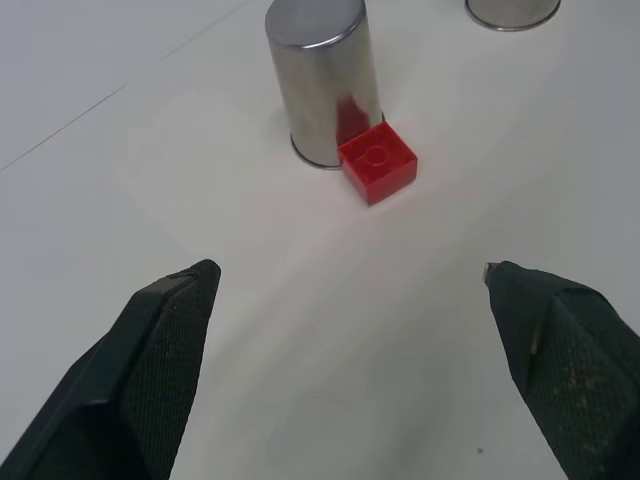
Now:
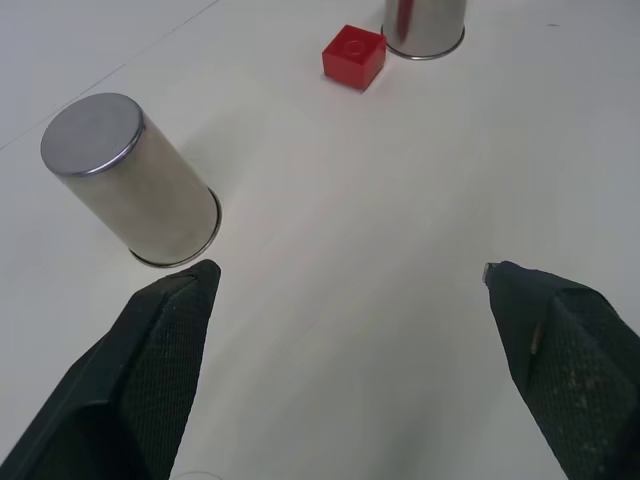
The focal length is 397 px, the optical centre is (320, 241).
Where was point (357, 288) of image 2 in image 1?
[484, 236]
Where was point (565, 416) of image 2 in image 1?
on the gripper
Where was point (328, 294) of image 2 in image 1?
[453, 240]
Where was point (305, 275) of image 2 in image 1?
[428, 221]
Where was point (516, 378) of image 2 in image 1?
on the gripper
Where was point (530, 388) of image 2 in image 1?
on the gripper
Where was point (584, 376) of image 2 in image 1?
on the gripper
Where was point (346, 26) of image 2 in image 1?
out of view
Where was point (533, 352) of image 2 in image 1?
on the gripper
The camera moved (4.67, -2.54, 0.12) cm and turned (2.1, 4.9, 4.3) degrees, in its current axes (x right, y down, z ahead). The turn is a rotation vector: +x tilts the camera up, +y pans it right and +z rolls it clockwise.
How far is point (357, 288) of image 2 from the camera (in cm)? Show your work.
Same point in image 1: (484, 236)
Lens distortion: small
Without the rotation = (484, 236) rotated by (-2.1, -4.9, -4.3) degrees = (445, 240)
Shift in x = 445 - 357 = 88 px
Pixels from centre = 445 - 320 = 125 px
Depth = (focal length * move right - pixels from centre * move ahead) / shift = (397 * 4.67 - 125 * 0.12) / 88 = (1853.99 - 15) / 88 = 1838.99 / 88 = 20.9 cm
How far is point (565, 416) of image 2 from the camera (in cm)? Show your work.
Same point in image 1: it moves with the camera, so can't triangulate
Depth by eye ~ 6.8 cm
